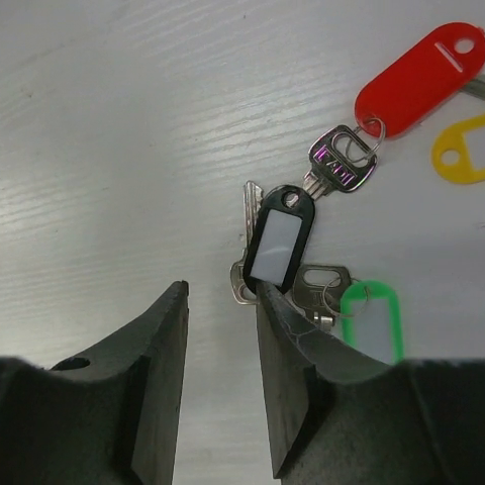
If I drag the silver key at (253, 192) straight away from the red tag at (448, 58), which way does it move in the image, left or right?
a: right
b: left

b

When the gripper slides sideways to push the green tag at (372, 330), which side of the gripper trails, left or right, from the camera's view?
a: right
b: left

b

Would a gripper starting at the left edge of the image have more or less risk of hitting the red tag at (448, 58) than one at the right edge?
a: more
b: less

b

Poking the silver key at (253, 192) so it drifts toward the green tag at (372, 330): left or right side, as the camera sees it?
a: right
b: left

b

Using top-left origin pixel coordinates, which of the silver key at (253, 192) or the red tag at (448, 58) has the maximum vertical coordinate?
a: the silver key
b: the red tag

a

